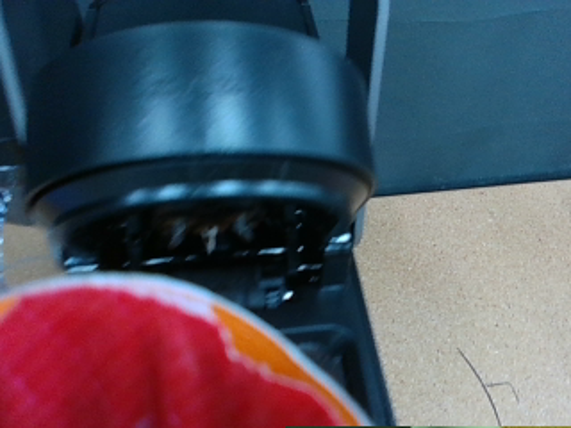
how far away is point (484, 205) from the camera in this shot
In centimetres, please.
62.5 cm
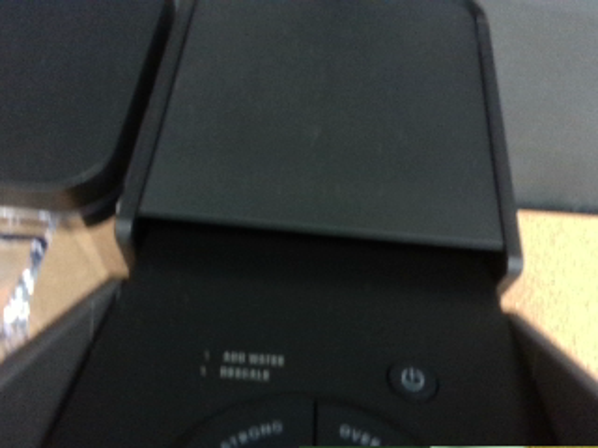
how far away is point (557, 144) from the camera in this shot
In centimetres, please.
51.4 cm
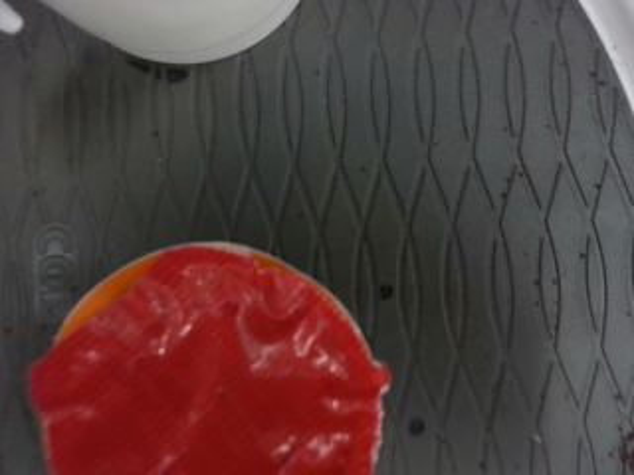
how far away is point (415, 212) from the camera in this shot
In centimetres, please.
13.7 cm
